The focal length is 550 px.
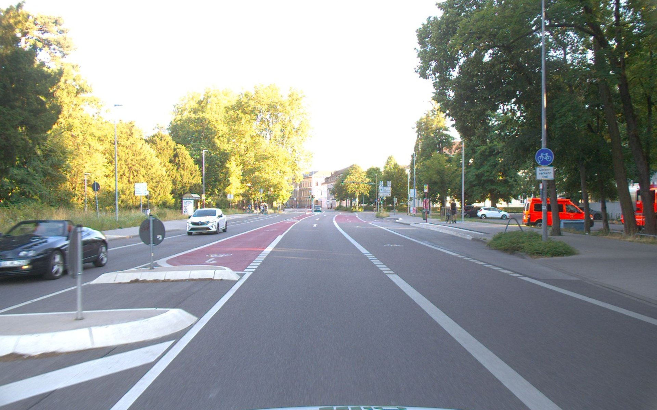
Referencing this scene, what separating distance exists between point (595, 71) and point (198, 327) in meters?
19.6

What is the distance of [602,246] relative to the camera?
1975 cm

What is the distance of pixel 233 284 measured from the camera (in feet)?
35.8

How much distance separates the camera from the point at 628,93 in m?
29.4

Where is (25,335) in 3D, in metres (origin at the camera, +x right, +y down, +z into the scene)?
(-3.29, 1.36, 5.90)

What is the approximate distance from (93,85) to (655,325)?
210 ft

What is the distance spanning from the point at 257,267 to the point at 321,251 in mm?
5219

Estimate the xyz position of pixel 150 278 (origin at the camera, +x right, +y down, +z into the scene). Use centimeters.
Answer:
(-377, 152, 1137)

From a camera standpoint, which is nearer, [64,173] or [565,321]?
[565,321]

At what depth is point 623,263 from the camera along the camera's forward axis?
1493 centimetres

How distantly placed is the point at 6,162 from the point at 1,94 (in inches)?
184

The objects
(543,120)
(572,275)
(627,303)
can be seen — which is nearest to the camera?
(627,303)

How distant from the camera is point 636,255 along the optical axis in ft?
54.2

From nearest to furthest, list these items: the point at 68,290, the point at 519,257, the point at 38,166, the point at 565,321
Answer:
the point at 565,321 → the point at 68,290 → the point at 519,257 → the point at 38,166

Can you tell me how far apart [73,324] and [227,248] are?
46.4 ft

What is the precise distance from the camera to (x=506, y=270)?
14.0m

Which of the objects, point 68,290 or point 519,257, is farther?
point 519,257

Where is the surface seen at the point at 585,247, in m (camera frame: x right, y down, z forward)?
(8.87, 1.54, 19.43)

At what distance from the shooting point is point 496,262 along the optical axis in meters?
15.9

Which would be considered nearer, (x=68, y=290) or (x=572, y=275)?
(x=68, y=290)

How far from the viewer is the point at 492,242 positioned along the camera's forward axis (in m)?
23.0

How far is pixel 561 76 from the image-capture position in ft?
83.8

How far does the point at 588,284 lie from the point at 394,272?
4.18 metres
